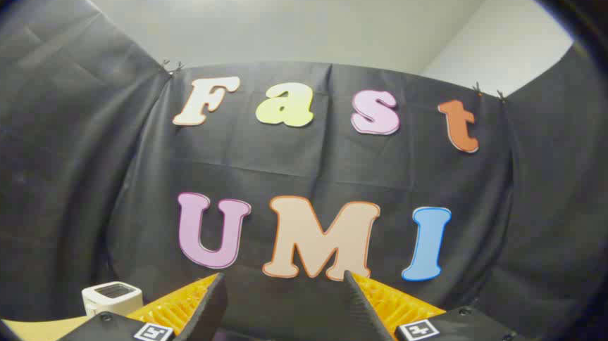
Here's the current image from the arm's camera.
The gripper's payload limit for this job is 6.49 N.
Query: Measure how far the surface at column 405, row 80 and the small white appliance at column 112, row 299 are from each other.
Result: 1466mm
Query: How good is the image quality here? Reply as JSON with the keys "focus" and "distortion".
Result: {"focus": "slightly soft, but the main shapes are clear", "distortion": "wide-angle, with dark rounded corners"}
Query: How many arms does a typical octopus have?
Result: A typical octopus has eight arms.
Query: What is the distance between the camera and the surface at column 342, row 111?
Result: 852mm
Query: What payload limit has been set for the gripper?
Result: The gripper's payload limit is 6.49 N.
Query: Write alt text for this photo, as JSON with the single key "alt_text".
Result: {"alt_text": "Wide-angle view past two gripper fingers toward large multicoloured letters on a black curtain"}
Query: Say the depth of the small white appliance at column 112, row 299.
Result: 391mm
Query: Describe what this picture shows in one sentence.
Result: Colourful letters spelling "Fast UMI" are fixed to a black cloth backdrop, with a gripper's two yellow-and-black fingers in the foreground and a small white device at the lower left.
Query: Depth order question: does the surface at column 350, row 83 come after the surface at column 234, row 49 going away from the camera?
Result: No
